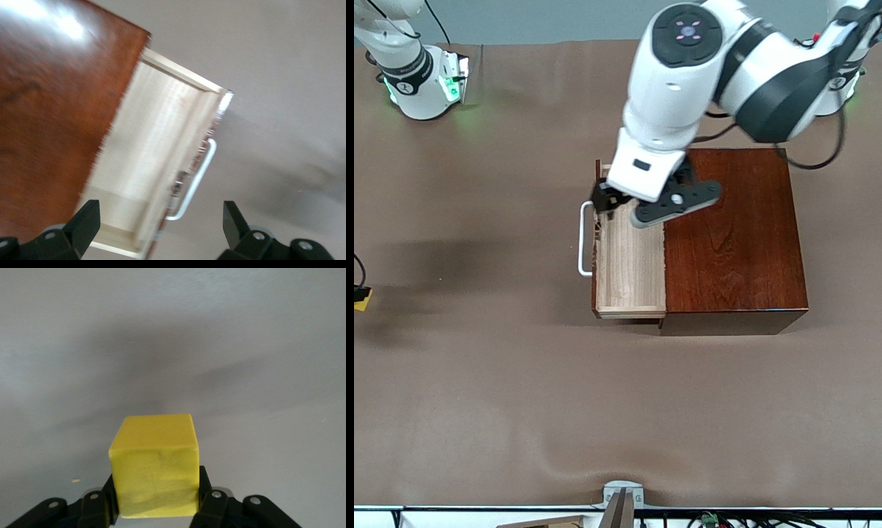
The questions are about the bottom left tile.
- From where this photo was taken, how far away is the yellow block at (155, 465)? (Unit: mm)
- About 116 millimeters from the camera.
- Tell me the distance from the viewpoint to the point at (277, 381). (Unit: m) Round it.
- Roughly 0.22 meters.
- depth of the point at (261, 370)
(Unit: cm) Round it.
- It's roughly 21 centimeters from the lens.
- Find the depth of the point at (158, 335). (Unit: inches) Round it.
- It's 8 inches away.
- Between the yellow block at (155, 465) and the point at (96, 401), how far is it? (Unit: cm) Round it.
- Best guess: 14 centimeters.
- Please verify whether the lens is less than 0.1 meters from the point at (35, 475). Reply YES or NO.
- NO
